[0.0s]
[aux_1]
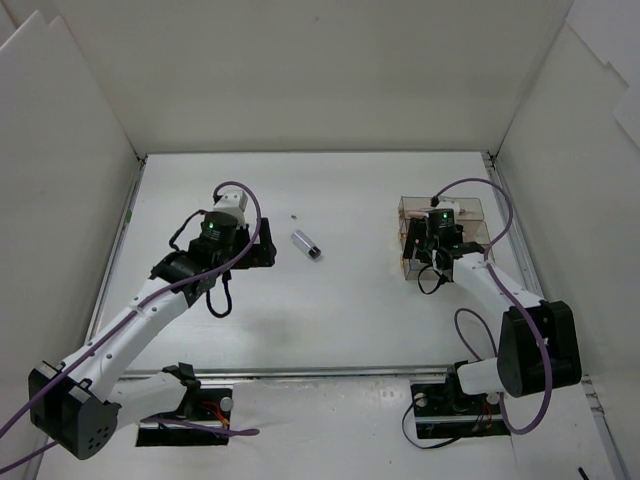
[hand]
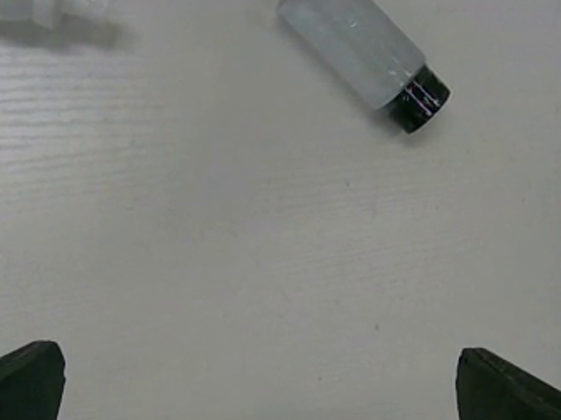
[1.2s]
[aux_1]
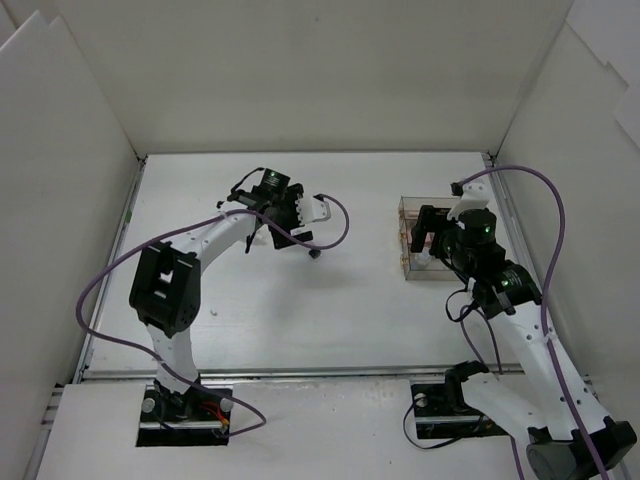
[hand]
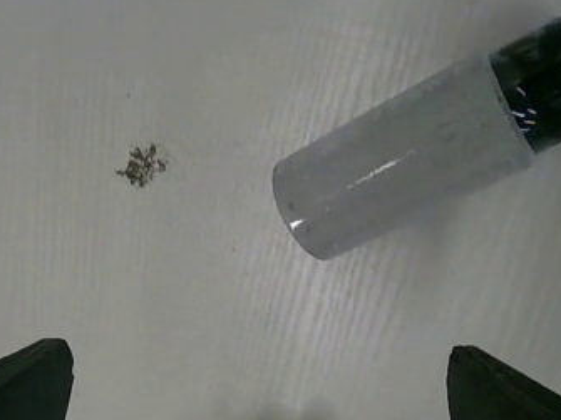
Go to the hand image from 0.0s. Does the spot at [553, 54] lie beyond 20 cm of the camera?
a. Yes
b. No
a
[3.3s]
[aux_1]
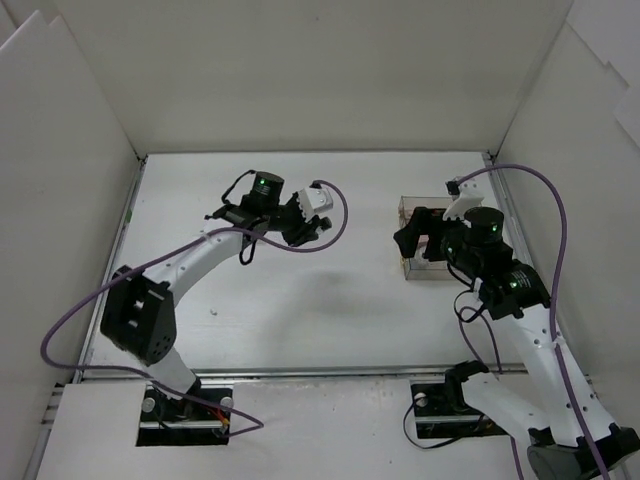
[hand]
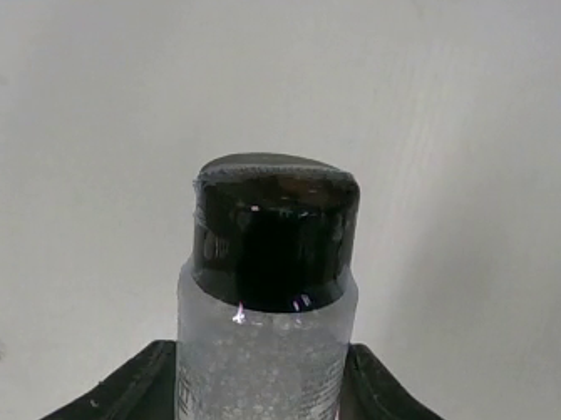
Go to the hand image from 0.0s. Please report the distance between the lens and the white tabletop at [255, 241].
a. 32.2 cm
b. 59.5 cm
a
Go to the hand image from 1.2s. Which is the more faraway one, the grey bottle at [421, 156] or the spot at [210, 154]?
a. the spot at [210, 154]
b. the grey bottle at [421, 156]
a
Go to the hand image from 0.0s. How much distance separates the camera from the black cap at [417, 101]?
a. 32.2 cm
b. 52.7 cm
a
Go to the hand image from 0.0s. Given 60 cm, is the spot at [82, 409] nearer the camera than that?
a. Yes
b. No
a
